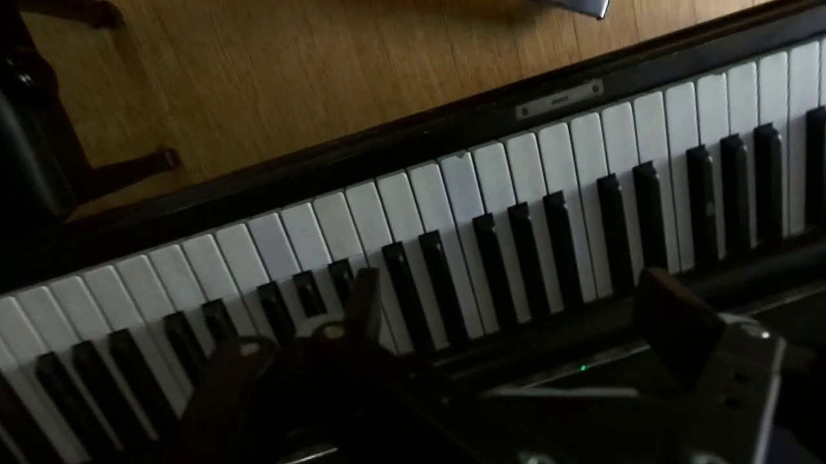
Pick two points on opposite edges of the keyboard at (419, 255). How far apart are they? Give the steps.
Real size ≈ 18.7 cm
Edge pixels: (383, 126), (447, 356)
Size in the image = √((447 − 383)² + (356 − 126)²) = 239 px
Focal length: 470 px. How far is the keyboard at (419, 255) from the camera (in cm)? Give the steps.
Depth = focal length × real size / size in the image = 470 × 18.7 / 239 = 36.8 cm
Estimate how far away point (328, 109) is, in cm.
101.6
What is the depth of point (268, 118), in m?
1.011
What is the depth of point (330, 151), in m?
0.363
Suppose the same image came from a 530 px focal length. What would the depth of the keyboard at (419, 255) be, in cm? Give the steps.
Depth = focal length × real size / size in the image = 530 × 18.7 / 239 = 41.5 cm
